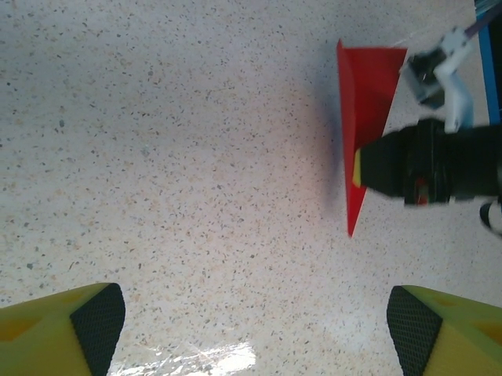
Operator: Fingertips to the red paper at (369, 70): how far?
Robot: 31.0 centimeters
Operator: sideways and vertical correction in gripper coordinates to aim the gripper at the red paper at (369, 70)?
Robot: right by 12.1 centimeters and up by 3.7 centimeters
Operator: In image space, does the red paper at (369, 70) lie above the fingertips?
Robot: yes
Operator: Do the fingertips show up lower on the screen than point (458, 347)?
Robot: no
